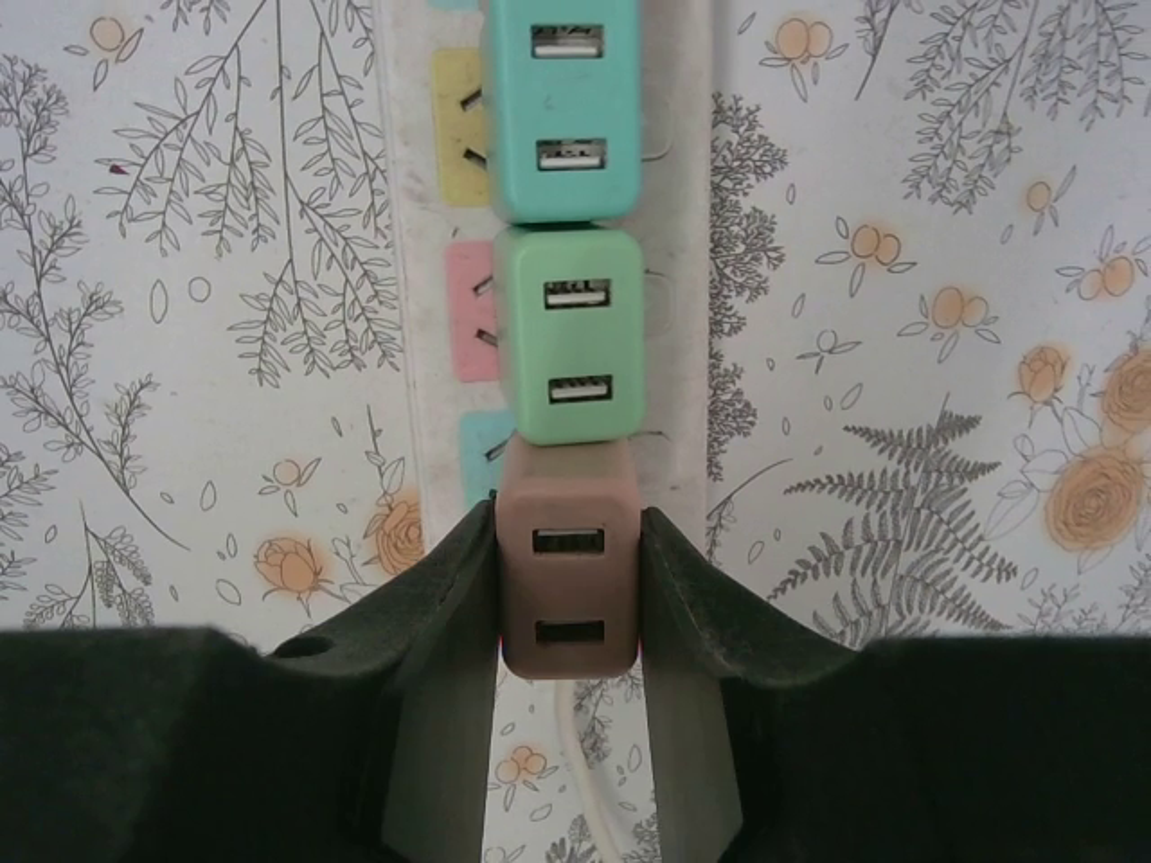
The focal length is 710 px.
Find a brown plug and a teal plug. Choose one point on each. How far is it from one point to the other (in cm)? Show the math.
Brown plug: pixel (567, 583), depth ≈ 12.4 cm
Teal plug: pixel (560, 106), depth ≈ 12.0 cm
Gap in the image plane ≈ 8.2 cm
Depth gap = 12.4 - 12.0 = 0.4 cm
Total distance = √(gap in the image plane² + depth gap²) = √(8.2² + 0.4²) = 8.2 cm
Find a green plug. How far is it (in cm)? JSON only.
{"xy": [567, 335], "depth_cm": 13.1}
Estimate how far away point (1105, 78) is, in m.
0.21
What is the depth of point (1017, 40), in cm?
20.5
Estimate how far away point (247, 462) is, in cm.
20.3
